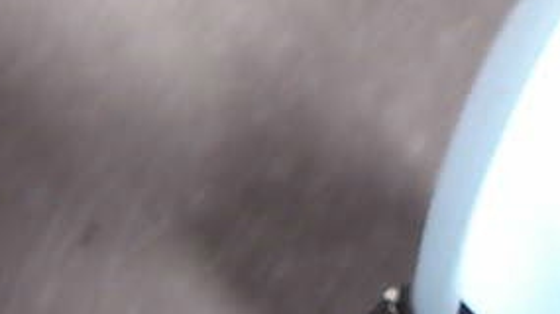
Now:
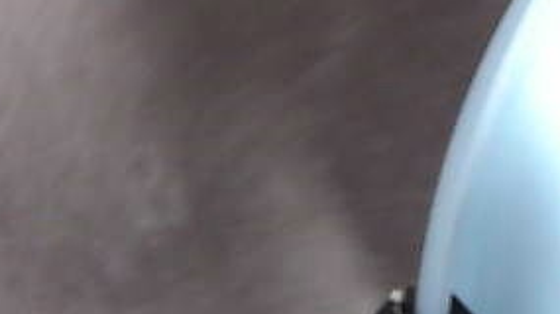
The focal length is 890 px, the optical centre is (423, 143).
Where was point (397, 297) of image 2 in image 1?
on the gripper
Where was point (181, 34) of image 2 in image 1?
out of view
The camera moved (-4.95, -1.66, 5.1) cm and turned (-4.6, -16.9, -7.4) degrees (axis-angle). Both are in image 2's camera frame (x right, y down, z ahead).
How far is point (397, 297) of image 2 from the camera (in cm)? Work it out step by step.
Same point in image 1: it moves with the camera, so can't triangulate
Estimated depth ≈ 13.1 cm
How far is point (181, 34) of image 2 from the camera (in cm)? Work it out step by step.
Same point in image 1: out of view, so can't triangulate
Estimated depth ≈ 25.4 cm
